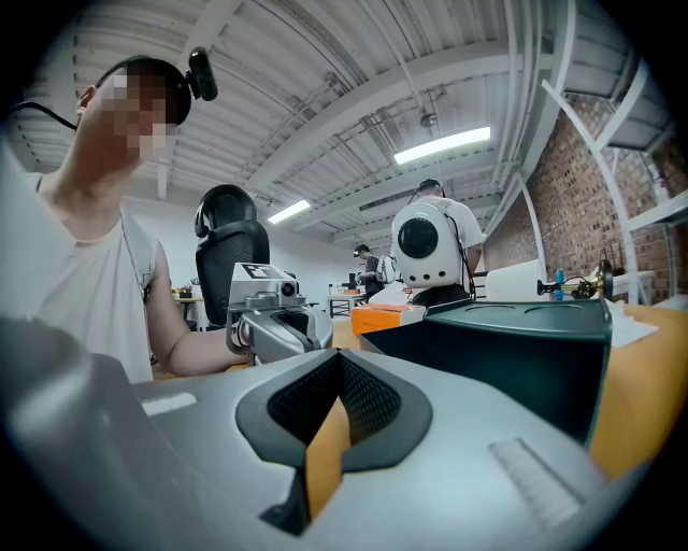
The surface at 414,186: less than 6400 mm from camera?
Yes.
The surface at 432,359: less than 150 mm from camera?
No.
The surface at 456,342: less than 400 mm from camera?
Yes.
The surface at 390,336: less than 200 mm from camera?
No.
